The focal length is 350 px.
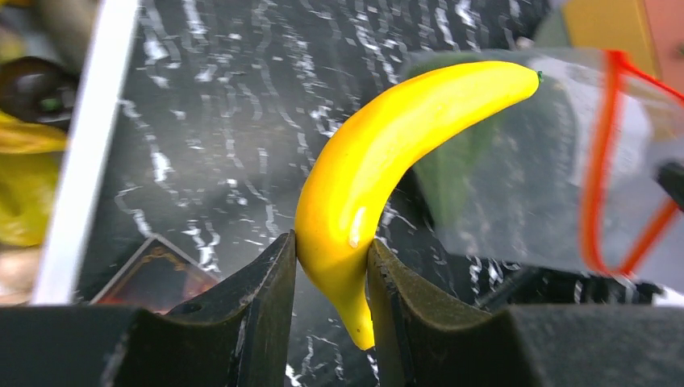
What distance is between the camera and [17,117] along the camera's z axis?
0.233 m

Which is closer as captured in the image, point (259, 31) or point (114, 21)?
point (114, 21)

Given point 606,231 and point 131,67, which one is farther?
point 131,67

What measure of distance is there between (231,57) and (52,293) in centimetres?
27.2

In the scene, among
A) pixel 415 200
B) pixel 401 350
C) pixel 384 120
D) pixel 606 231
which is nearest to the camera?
pixel 401 350

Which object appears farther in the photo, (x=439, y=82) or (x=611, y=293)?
(x=611, y=293)

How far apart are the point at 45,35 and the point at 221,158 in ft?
0.531

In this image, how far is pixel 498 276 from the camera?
547 millimetres

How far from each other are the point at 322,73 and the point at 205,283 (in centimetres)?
26.5

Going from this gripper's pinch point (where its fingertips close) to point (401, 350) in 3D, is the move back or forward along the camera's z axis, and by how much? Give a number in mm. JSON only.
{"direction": "back", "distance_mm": 81}

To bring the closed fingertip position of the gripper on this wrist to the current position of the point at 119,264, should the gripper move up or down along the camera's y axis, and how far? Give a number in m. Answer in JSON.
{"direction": "down", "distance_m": 0.042}

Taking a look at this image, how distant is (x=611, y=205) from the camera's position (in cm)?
25.3

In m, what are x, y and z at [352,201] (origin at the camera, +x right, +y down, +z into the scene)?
(0.006, 0.002, 0.131)

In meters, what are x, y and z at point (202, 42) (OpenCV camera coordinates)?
(-0.134, -0.155, 0.347)

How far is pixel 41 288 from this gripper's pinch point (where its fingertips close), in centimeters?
14.9

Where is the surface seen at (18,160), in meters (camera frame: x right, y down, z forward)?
(-0.220, -0.025, 0.239)

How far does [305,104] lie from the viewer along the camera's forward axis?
399 mm

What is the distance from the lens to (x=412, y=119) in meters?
0.139

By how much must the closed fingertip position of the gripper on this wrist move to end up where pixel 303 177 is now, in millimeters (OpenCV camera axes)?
(-34, -40, 248)

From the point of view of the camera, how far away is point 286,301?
11.8cm

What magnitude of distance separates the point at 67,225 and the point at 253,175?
20.3cm

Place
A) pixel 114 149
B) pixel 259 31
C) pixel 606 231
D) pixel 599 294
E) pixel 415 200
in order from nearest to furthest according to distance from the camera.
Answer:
pixel 606 231
pixel 114 149
pixel 259 31
pixel 415 200
pixel 599 294

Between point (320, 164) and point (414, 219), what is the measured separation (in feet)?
1.164

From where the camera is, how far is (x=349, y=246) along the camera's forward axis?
5.18 inches

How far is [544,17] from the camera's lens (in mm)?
623

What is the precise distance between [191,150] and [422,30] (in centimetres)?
35.4

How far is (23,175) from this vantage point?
240 millimetres
